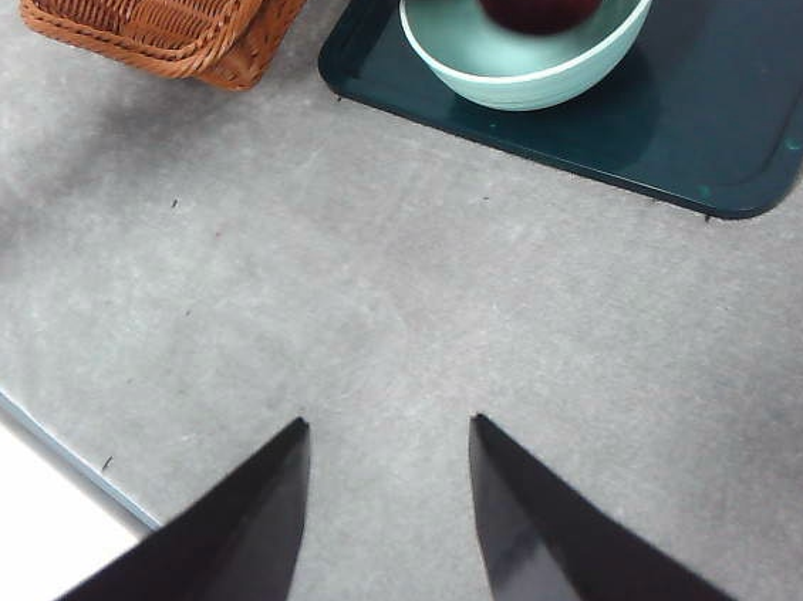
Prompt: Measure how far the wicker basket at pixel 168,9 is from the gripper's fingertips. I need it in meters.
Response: 0.430 m

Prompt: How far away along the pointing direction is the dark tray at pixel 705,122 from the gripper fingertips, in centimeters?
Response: 20.5 cm

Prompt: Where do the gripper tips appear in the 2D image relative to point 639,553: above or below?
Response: above

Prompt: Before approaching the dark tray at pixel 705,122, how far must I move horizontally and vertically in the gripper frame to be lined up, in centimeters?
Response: right 14.9 cm and up 3.3 cm

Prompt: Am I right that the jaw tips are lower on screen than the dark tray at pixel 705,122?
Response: yes

